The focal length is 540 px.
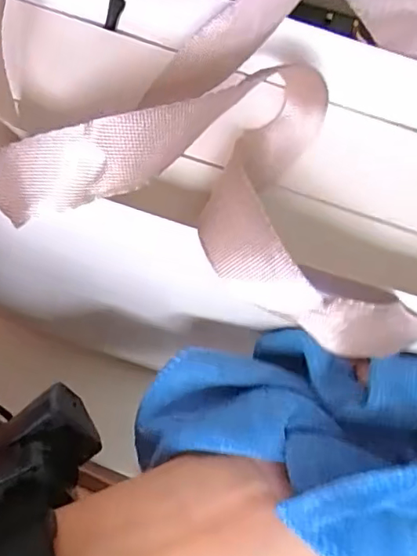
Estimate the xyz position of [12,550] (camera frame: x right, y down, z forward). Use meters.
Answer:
(-0.068, 0.094, 0.183)

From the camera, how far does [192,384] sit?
0.240 meters

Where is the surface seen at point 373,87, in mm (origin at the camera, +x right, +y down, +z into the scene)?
(60, -70, 204)

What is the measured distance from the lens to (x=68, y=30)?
204 mm

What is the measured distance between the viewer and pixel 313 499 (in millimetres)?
169

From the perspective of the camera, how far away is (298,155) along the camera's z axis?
19.3 centimetres

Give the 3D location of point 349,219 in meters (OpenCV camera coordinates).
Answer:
(0.049, -0.021, 0.196)

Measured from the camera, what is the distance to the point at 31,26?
0.203 m

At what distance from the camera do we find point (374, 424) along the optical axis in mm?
208

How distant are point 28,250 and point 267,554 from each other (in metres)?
0.160

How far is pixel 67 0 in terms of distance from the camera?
0.649 feet

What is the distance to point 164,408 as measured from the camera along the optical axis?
0.795 feet

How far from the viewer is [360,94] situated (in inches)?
8.17

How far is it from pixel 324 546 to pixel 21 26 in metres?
0.216
